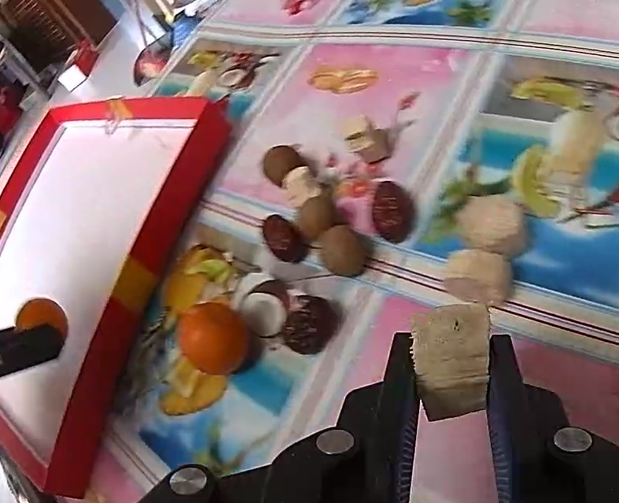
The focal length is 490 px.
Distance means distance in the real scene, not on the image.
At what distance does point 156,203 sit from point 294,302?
105 millimetres

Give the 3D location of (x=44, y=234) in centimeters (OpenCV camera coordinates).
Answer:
(-23.3, -1.1, 37.4)

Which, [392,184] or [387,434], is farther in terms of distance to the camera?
[392,184]

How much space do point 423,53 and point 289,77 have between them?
3.93 inches

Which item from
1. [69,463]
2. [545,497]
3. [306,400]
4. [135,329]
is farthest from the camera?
[135,329]

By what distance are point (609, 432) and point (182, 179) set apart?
0.26 metres

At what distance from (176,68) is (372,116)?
0.23 meters

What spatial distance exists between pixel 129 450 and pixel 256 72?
0.885ft

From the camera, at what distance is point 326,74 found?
304mm

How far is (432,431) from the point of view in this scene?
0.558 feet

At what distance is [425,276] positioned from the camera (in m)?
0.20

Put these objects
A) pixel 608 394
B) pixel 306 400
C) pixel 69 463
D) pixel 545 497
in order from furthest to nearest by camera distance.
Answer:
1. pixel 69 463
2. pixel 306 400
3. pixel 608 394
4. pixel 545 497

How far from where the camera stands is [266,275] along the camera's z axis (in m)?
0.25

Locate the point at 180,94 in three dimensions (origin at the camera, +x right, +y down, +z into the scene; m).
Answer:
(-0.113, -0.125, 0.380)

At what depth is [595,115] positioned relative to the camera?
19.2cm

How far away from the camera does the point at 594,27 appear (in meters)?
0.22

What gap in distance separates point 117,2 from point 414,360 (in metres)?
4.06

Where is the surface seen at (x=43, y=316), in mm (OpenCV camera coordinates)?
(-141, 34, 224)

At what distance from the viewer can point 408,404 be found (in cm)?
9.2

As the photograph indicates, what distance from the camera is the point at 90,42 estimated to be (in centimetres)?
313.9

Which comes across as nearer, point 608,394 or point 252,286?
point 608,394

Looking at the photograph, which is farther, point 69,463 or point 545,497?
point 69,463

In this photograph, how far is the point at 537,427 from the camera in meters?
0.08
